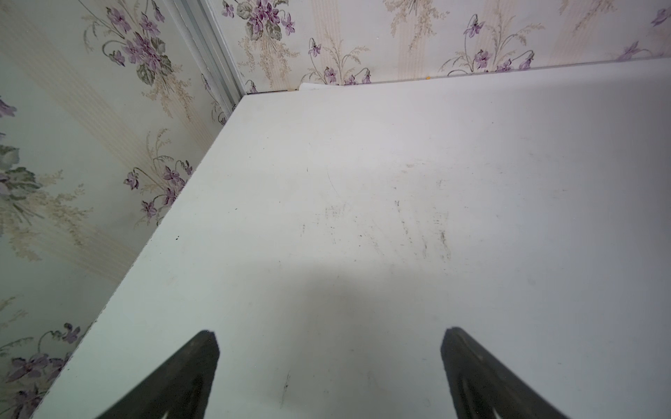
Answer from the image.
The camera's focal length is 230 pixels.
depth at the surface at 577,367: 0.136 meters
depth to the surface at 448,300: 0.169 meters
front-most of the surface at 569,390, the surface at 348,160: the surface at 569,390
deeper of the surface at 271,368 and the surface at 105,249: the surface at 105,249
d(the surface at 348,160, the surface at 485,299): 0.183 meters
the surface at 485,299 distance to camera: 0.166 meters
